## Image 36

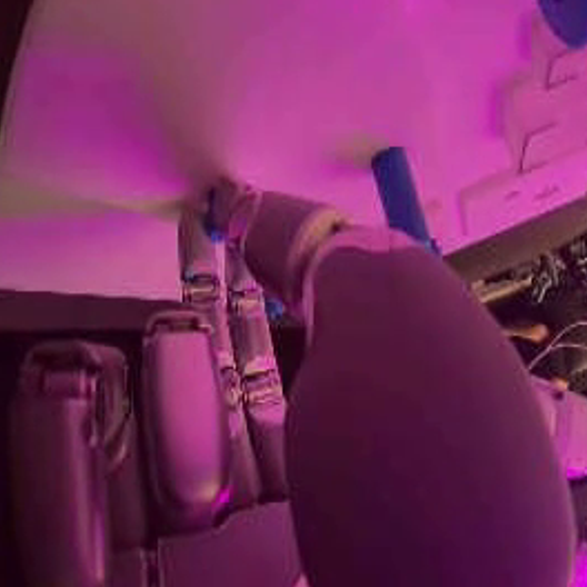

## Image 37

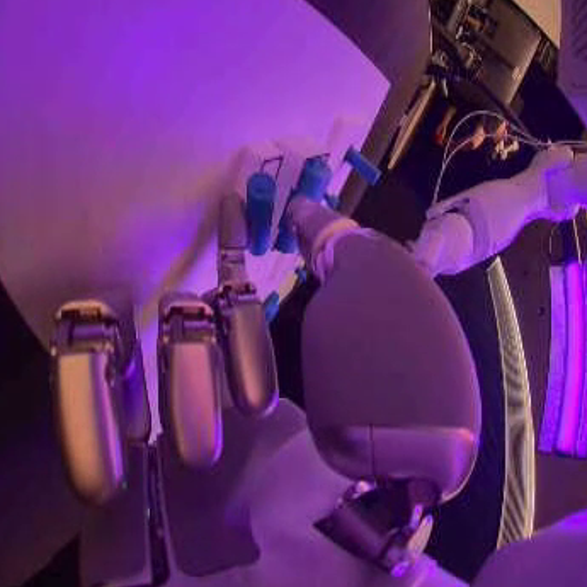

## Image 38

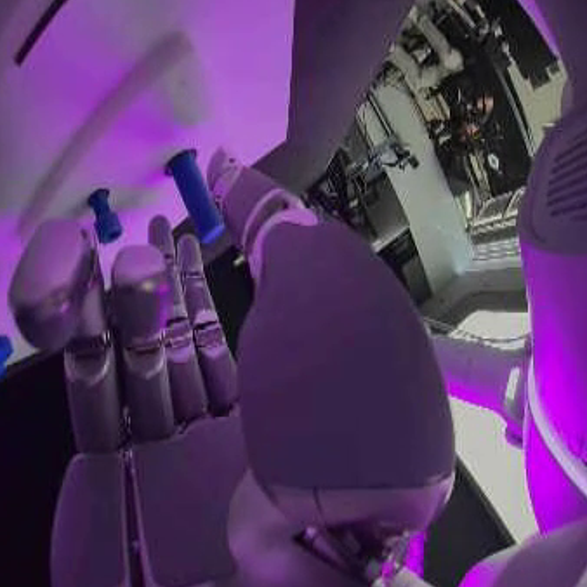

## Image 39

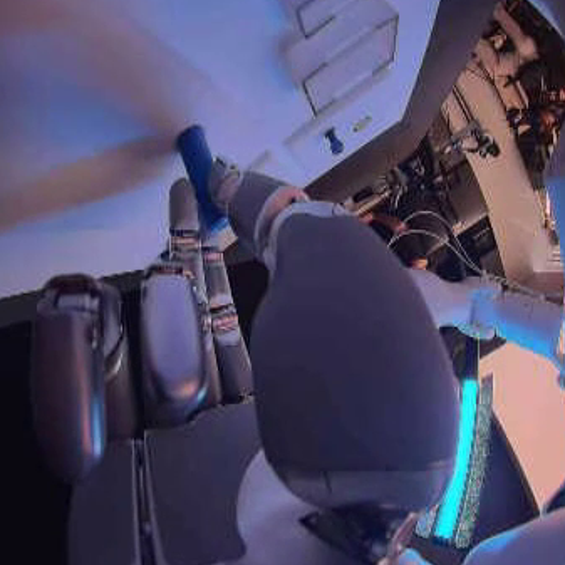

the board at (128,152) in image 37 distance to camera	2.2 inches
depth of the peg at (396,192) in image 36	4.5 inches
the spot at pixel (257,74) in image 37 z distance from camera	3.2 inches
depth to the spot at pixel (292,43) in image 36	3.1 inches
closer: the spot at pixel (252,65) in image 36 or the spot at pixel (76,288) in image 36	the spot at pixel (252,65) in image 36
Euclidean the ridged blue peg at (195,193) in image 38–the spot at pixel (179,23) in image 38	2.7 inches
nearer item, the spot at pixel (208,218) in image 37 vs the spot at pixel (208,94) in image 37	the spot at pixel (208,94) in image 37
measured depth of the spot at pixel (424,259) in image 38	112.1 inches
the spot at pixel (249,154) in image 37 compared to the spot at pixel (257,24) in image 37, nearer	the spot at pixel (257,24) in image 37
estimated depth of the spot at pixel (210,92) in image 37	2.7 inches
